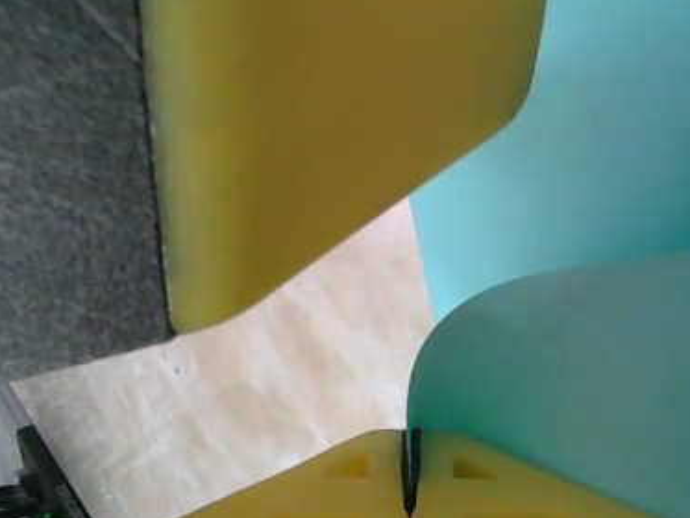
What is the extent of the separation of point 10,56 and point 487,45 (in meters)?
0.036

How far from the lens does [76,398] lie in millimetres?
389

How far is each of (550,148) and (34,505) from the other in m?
0.460

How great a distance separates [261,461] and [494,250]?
12.5 centimetres

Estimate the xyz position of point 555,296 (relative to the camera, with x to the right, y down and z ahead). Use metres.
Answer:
(0.024, 0.004, 0.082)

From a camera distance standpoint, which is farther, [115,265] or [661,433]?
[661,433]

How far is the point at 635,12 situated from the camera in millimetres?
82

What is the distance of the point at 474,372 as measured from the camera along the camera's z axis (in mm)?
87

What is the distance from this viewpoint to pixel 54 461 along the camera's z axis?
0.487m

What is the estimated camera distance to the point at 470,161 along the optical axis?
0.368 feet

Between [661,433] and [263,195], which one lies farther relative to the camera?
[661,433]

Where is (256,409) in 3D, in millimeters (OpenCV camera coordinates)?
(-24, 41, 206)

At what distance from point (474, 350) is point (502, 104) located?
3.3 cm

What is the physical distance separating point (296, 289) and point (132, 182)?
0.402 ft

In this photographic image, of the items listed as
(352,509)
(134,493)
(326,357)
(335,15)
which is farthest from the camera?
(134,493)

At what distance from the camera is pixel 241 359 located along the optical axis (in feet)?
0.673

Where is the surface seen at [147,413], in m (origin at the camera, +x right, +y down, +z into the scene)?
(-0.075, 0.059, 0.293)

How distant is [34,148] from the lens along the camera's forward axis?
45 mm

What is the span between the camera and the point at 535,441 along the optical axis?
8.1cm

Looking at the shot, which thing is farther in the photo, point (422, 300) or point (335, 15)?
point (422, 300)

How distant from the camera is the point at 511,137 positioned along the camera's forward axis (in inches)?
4.09

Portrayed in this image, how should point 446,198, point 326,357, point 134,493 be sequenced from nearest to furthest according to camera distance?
point 446,198 → point 326,357 → point 134,493

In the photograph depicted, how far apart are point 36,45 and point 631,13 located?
0.068 metres
